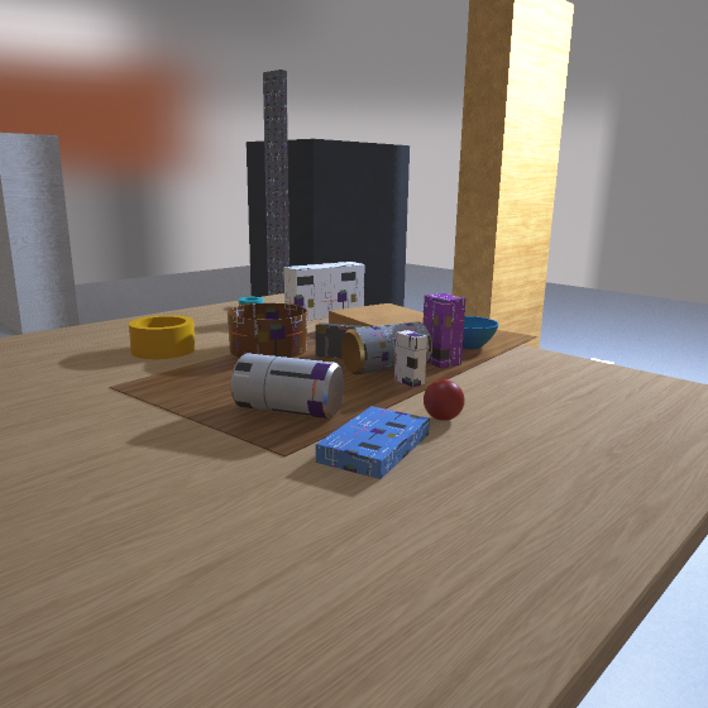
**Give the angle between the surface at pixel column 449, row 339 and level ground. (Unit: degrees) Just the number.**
90

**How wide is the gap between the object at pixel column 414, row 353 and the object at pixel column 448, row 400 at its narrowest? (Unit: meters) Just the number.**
0.09

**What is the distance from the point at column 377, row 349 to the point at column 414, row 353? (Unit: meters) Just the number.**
0.06

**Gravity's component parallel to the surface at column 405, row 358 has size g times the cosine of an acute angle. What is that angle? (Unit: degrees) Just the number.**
0

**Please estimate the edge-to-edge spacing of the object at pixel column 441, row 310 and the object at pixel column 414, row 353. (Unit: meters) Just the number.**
0.07

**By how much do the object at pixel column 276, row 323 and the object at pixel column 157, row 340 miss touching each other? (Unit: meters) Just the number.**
0.06

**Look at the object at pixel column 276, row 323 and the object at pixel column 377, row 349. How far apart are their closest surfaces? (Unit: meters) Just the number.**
0.09

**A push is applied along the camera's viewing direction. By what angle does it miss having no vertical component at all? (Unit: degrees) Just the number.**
16

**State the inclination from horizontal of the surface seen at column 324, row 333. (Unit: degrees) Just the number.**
90

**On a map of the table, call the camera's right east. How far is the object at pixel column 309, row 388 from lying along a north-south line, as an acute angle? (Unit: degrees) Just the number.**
73

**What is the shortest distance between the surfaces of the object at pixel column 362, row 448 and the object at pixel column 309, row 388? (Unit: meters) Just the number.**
0.04

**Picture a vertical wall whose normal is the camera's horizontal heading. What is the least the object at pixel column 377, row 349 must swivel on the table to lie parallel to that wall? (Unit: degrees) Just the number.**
28

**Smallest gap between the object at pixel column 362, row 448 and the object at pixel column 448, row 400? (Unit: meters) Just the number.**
0.03

